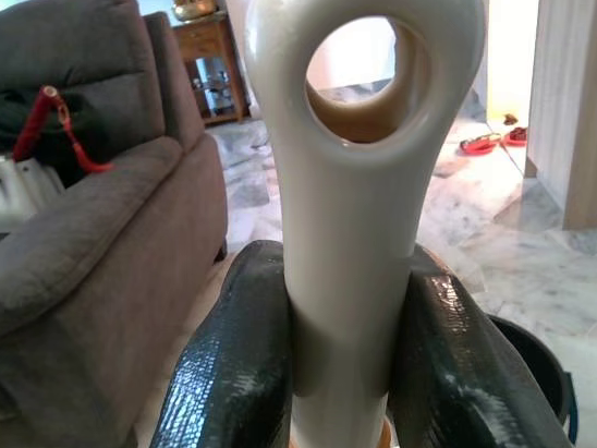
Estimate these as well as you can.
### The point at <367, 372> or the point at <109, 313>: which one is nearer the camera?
The point at <367, 372>.

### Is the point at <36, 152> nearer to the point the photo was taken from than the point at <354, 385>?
No.

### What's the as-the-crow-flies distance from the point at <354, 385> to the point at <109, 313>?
90.4 cm.

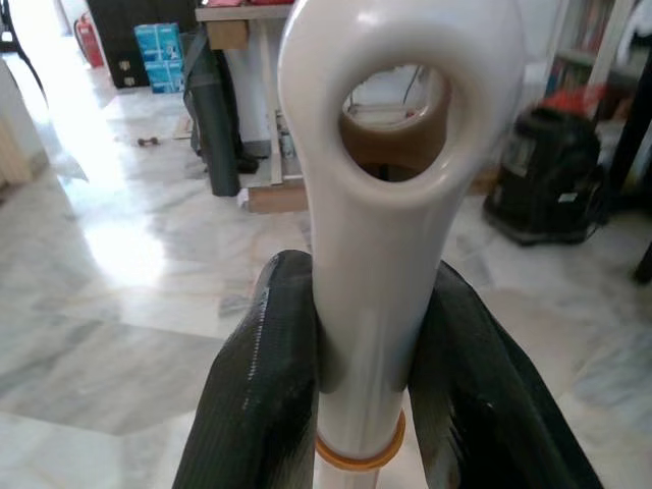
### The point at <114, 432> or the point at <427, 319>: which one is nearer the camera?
The point at <427, 319>.

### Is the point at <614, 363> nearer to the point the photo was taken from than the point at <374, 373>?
No.

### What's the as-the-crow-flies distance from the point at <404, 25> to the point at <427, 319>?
5.1 cm.

